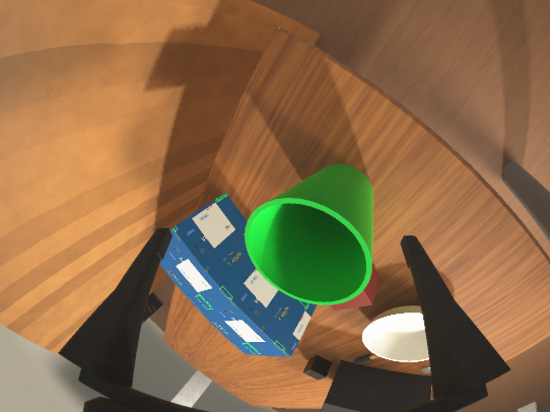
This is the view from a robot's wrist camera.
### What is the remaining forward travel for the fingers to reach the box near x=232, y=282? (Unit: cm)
4.4 centimeters.

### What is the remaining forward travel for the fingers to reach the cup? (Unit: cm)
6.0 centimeters.

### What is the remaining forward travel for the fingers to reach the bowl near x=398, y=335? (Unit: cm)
0.8 centimeters.

